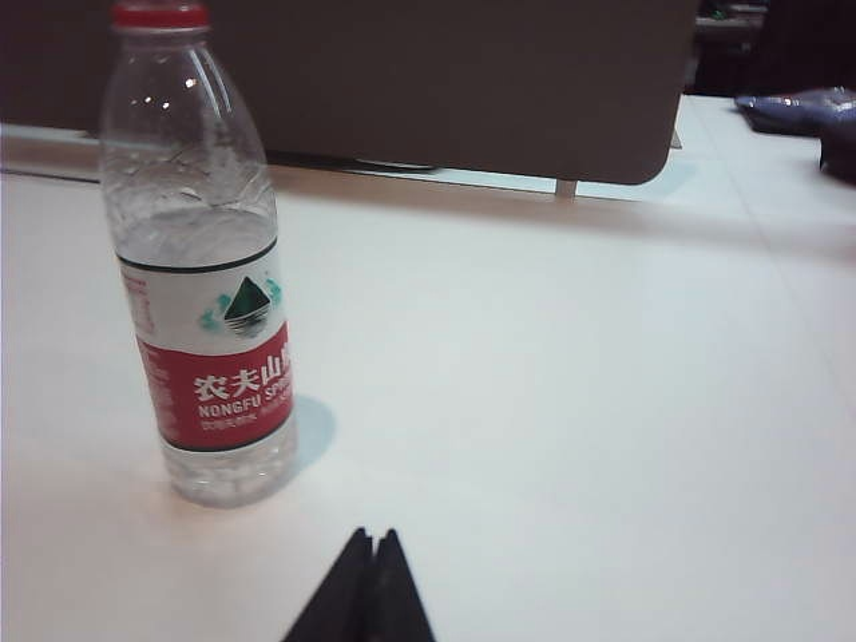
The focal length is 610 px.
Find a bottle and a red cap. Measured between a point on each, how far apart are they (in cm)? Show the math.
Bottle: at (185, 183), depth: about 22.1 cm
Red cap: at (158, 19), depth: about 20.2 cm
Offset across the image: about 5.0 cm
Depth offset = 22.1 - 20.2 = 1.9 cm
Straight-line distance = sqrt(offset across the image^2 + depth offset^2) = sqrt(5.0^2 + 1.9^2) = 5.3 cm
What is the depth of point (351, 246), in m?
0.57
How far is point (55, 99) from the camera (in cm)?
80.4
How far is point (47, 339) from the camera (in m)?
0.42
